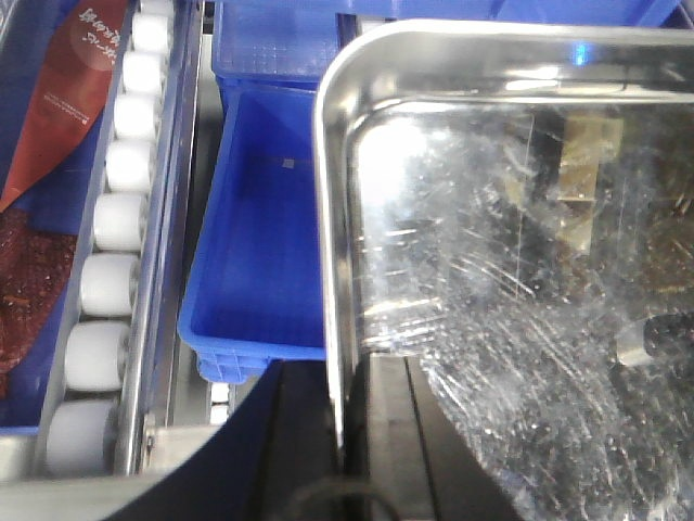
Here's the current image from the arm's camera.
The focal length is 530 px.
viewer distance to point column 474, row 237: 0.163 metres
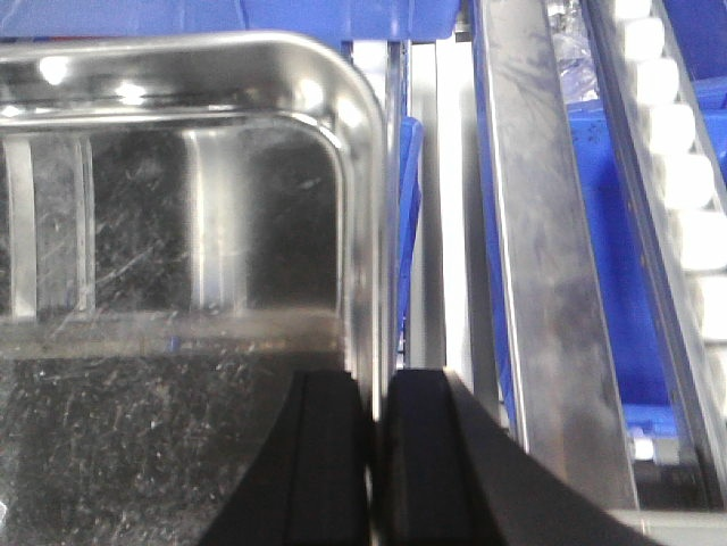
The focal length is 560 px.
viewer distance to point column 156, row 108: 0.191 metres
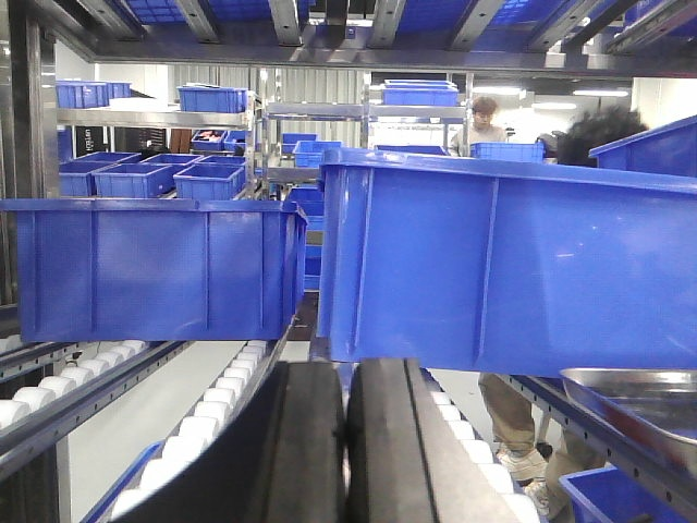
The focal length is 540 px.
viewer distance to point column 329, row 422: 0.083 metres
